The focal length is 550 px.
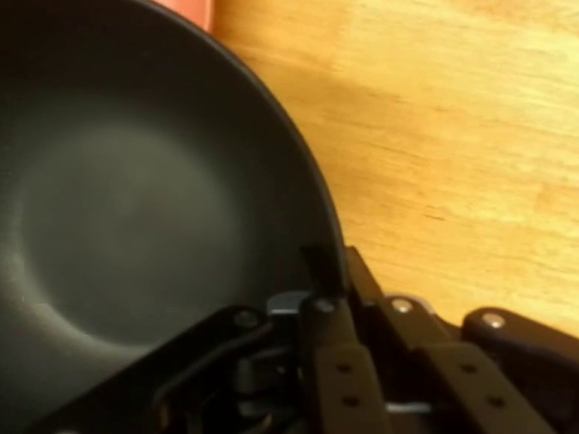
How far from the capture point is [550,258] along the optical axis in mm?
354

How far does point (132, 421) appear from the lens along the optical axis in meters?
0.09

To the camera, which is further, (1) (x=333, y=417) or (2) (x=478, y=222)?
(2) (x=478, y=222)

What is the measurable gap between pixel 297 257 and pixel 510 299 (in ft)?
0.74

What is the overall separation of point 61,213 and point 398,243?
0.22 m

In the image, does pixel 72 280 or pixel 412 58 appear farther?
pixel 412 58

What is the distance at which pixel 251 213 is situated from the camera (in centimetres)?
20.5

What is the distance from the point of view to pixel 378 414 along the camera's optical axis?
8.6cm

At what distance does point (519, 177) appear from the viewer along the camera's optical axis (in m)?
0.34

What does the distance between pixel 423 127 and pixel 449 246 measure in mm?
78

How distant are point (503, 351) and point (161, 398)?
7.1cm

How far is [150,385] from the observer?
9.6 centimetres

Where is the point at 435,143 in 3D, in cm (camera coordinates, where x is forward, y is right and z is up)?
(34.1, 8.6, 4.4)

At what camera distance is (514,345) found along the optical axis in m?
0.12

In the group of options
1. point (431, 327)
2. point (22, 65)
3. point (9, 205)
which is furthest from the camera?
point (9, 205)

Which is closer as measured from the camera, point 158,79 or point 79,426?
point 79,426

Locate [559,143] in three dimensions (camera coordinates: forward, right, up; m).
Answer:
(0.333, 0.152, 0.041)

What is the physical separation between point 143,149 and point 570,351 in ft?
0.51

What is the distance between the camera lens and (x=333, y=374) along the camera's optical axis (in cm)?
9.6

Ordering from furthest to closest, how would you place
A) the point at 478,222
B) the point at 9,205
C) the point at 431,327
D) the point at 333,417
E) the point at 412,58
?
the point at 478,222, the point at 412,58, the point at 9,205, the point at 431,327, the point at 333,417

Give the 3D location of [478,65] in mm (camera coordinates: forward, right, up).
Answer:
(324, 105, 85)

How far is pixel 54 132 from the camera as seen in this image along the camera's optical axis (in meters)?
0.20

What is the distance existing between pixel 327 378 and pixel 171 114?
0.13 metres
